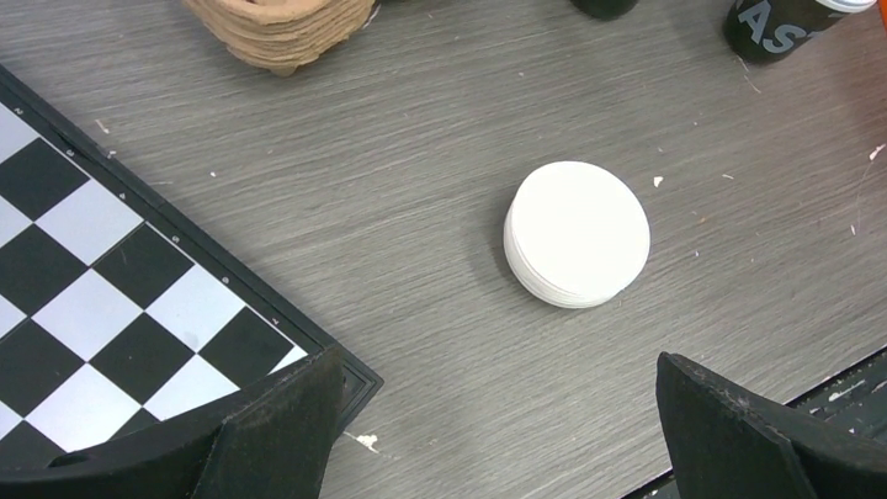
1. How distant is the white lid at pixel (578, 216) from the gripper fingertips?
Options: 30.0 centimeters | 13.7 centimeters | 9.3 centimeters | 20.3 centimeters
20.3 centimeters
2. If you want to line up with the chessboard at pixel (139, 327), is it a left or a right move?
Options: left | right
left
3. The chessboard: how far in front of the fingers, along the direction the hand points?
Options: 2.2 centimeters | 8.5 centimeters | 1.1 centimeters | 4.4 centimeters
8.5 centimeters
